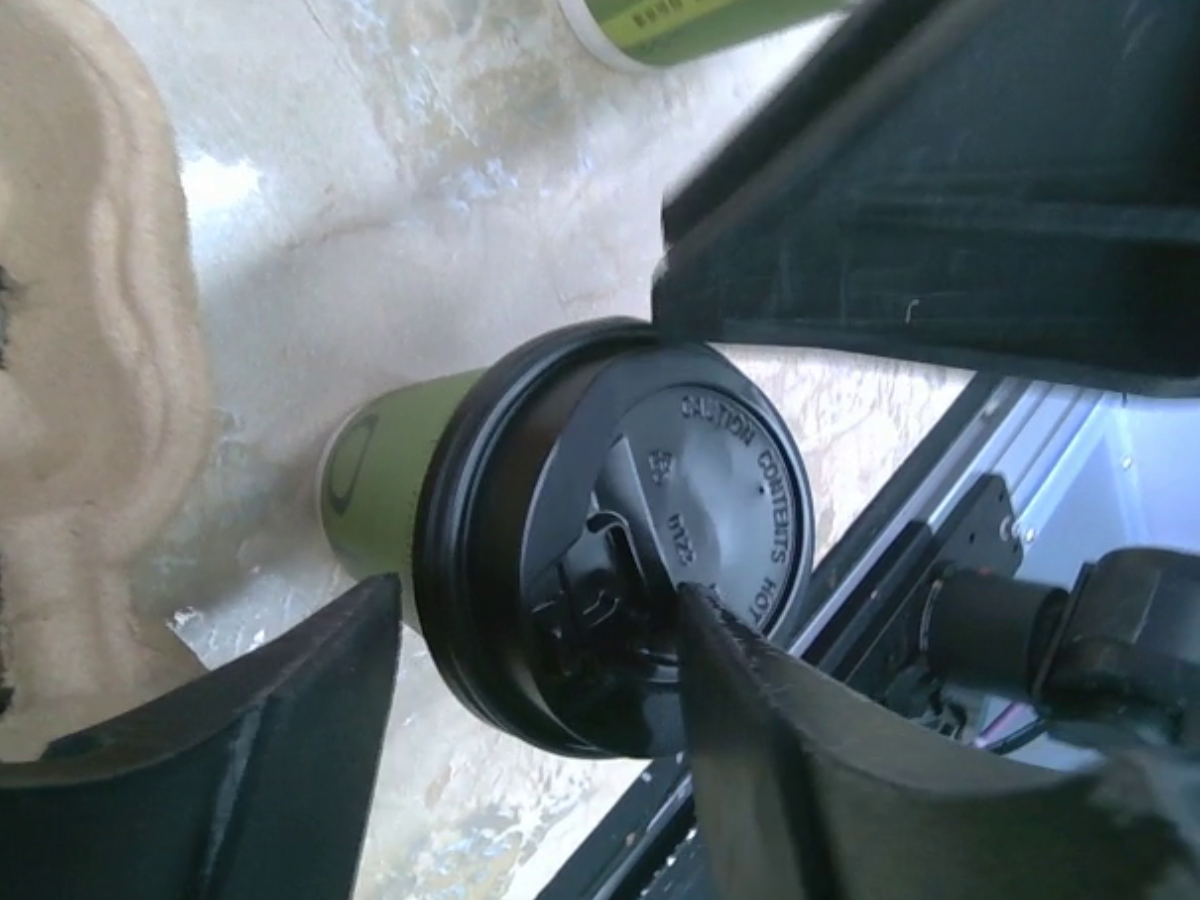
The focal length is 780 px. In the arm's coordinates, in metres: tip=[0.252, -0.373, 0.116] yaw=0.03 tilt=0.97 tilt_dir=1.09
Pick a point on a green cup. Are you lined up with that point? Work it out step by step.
Green cup: pixel (633, 28)
Where the gripper would land, going straight down: (535, 597)
Error right in the image ≈ 0.084 m
Error up in the image ≈ 0.165 m
Image right, in the arm's axes = (cos(yaw), sin(yaw)) = (cos(0.03), sin(0.03)) = (1.000, 0.030)
Image up, in the arm's axes = (-sin(yaw), cos(yaw)) = (-0.030, 1.000)
Move = error right × image right + error up × image up = 0.084 × (1.000, 0.030) + 0.165 × (-0.030, 1.000) = (0.079, 0.168) m
New position = tip + move = (0.252, -0.373) + (0.079, 0.168) = (0.331, -0.205) m
Length of the move = √(0.079² + 0.168²) = 0.186 m
Lined up (within 0.02 m)? 0.186 ≥ 0.02, so no
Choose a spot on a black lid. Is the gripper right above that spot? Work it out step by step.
Black lid: pixel (615, 468)
Where the gripper would land, going straight down: (535, 597)
Error right in the image ≈ 0.006 m
Error up in the image ≈ 0.026 m
Image right, in the arm's axes = (cos(yaw), sin(yaw)) = (cos(0.03), sin(0.03)) = (1.000, 0.030)
Image up, in the arm's axes = (-sin(yaw), cos(yaw)) = (-0.030, 1.000)
Move = error right × image right + error up × image up = 0.006 × (1.000, 0.030) + 0.026 × (-0.030, 1.000) = (0.005, 0.026) m
New position = tip + move = (0.252, -0.373) + (0.005, 0.026) = (0.257, -0.347) m
Length of the move = √(0.005² + 0.026²) = 0.026 m
Lined up (within 0.02 m)? 0.026 ≥ 0.02, so no
